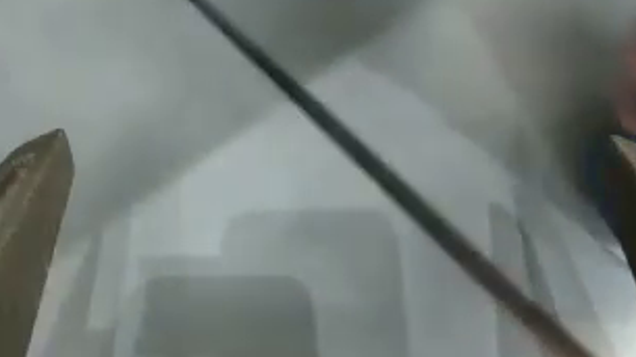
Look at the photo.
Q1. Estimate depth: point <48, 185>.
A1. 11.4 cm

Q2. Depth estimate for point <144, 46>, please.
A2. 21.1 cm

Q3. please estimate depth for point <325, 326>
A3. 16.3 cm

